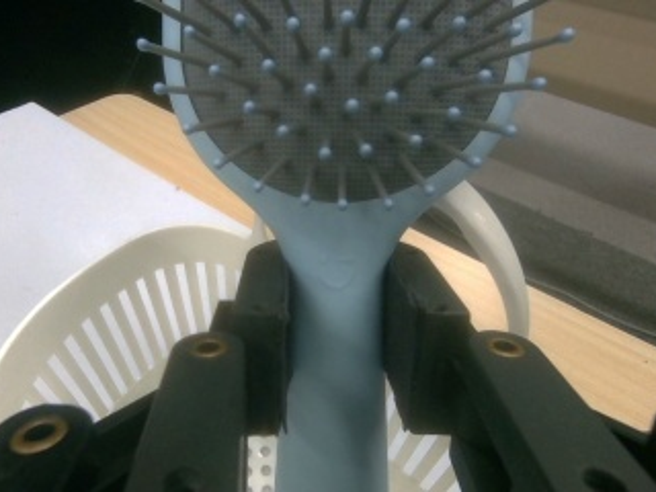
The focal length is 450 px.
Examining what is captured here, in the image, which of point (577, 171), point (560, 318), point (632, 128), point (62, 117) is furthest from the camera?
point (632, 128)

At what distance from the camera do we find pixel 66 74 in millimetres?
1129

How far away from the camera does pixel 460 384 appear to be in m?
0.076

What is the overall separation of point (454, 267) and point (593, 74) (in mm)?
1296

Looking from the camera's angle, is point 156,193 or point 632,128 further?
point 632,128

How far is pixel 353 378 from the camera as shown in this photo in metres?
0.092

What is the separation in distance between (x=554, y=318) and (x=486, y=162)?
1540mm

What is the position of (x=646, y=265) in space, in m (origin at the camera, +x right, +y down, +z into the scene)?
(0.954, 0.059, 1.412)

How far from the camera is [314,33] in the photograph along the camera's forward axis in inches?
3.03

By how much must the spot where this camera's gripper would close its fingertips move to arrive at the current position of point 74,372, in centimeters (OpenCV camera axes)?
(-9.1, 3.9, 4.0)

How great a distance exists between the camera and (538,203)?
1.588 meters

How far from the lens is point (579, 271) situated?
137.4cm

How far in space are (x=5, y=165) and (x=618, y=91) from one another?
1501 millimetres

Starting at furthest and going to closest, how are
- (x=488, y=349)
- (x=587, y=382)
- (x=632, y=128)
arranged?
1. (x=632, y=128)
2. (x=587, y=382)
3. (x=488, y=349)

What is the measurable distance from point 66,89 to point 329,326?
1.344m

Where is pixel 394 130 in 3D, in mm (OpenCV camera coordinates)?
(12, -21, 81)

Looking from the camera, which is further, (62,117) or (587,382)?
(62,117)

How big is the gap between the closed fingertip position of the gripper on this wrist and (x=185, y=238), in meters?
0.077

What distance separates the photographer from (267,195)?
0.086 m

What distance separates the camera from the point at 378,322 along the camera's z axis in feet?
0.308

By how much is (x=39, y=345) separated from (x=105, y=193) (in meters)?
0.223

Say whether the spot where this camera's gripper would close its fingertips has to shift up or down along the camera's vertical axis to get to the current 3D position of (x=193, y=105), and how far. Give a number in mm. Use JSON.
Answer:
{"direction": "up", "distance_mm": 33}

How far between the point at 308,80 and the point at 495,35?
0.032m

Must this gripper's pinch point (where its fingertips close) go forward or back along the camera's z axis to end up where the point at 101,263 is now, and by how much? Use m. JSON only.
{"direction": "forward", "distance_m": 0.035}

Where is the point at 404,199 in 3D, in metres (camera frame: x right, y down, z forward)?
(0.014, -0.009, 0.086)

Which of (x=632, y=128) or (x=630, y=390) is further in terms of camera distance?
(x=632, y=128)

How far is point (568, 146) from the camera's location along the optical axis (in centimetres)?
188.4
